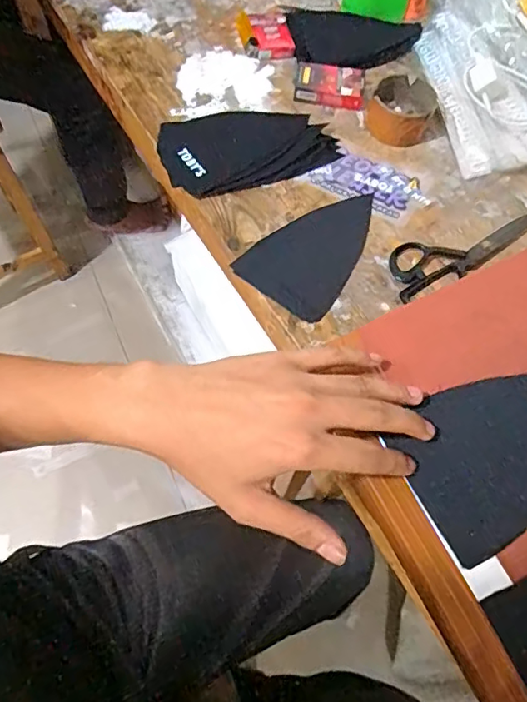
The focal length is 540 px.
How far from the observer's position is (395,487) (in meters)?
0.355

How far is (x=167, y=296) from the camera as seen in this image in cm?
134.3

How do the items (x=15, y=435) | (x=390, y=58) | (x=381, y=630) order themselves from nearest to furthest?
(x=15, y=435) → (x=390, y=58) → (x=381, y=630)

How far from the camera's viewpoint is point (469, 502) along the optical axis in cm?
35.2

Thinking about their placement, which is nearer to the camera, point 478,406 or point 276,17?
point 478,406

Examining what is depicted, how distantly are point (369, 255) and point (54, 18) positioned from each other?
0.668 meters

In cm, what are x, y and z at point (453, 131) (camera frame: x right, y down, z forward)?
(24.8, -28.6, 67.2)

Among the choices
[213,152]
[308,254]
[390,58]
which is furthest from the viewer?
[390,58]

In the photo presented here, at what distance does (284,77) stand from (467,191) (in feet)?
0.986

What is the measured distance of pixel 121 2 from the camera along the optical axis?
77.3 centimetres

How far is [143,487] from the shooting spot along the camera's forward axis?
119.7 centimetres

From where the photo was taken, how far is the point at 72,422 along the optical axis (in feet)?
1.096

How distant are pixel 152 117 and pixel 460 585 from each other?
23.95 inches

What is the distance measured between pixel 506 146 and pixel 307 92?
0.266 metres

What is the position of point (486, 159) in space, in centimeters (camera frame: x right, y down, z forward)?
(28.1, -24.1, 65.1)

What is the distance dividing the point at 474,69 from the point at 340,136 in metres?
0.206

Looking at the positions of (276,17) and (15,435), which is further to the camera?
(276,17)

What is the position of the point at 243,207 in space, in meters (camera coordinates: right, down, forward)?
(-0.023, -0.168, 0.615)

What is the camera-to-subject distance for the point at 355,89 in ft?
2.256

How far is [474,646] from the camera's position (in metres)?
0.317

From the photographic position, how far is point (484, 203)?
642 millimetres

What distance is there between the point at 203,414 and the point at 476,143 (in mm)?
552

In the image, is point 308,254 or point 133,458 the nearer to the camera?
point 308,254
